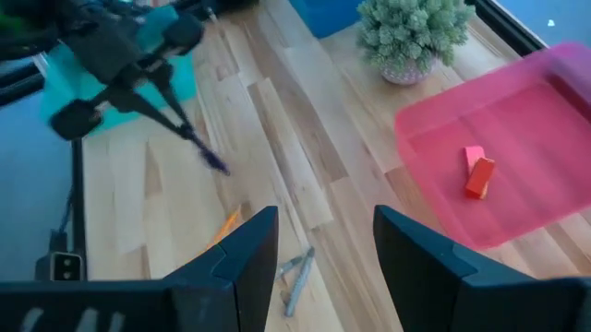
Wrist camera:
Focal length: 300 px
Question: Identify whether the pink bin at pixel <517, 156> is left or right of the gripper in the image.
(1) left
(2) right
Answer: 2

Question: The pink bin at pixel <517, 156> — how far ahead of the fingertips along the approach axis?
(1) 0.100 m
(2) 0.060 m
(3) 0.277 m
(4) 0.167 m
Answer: 3

